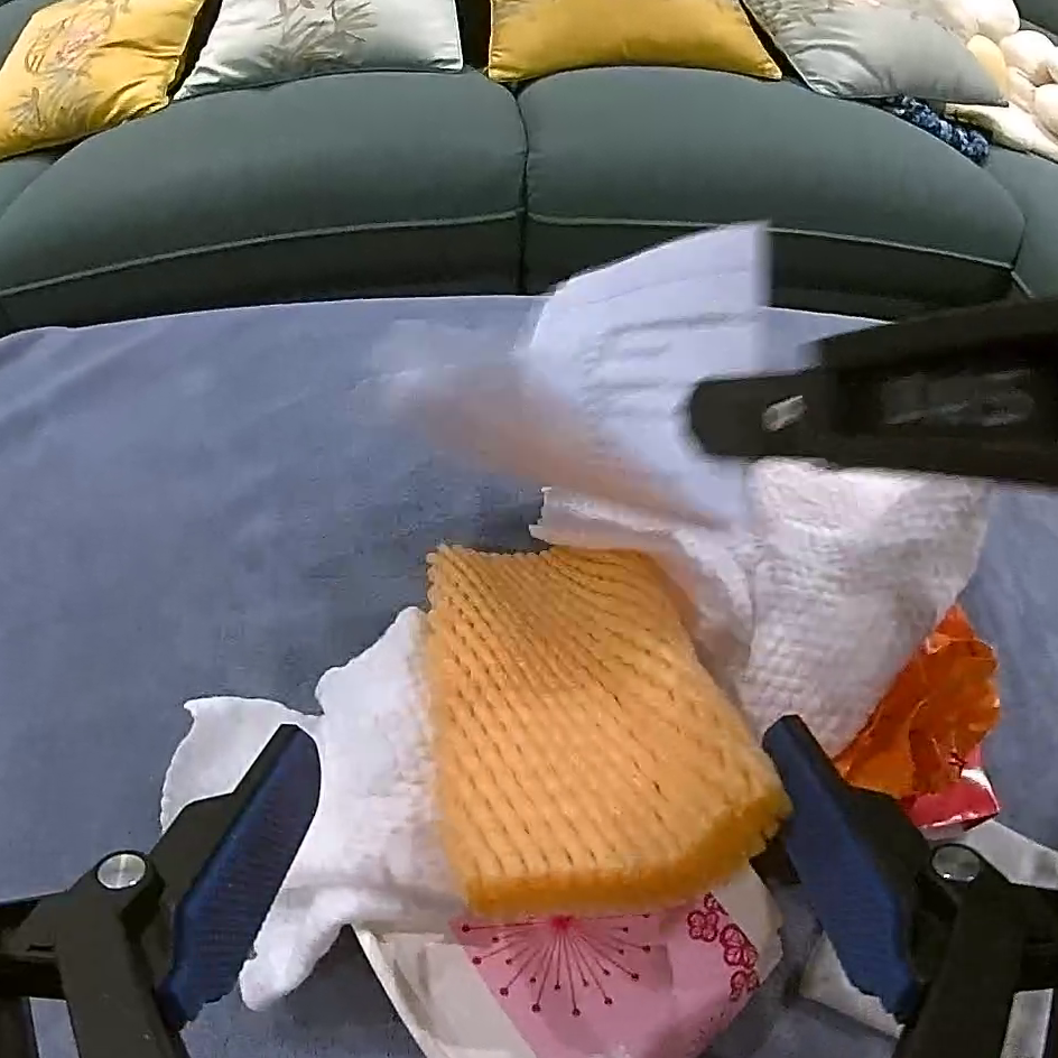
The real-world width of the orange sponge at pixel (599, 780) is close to 58 millimeters.
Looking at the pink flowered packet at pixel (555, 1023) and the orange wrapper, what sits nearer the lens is the pink flowered packet.
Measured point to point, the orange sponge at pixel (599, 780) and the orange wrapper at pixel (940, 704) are 98 millimeters apart.
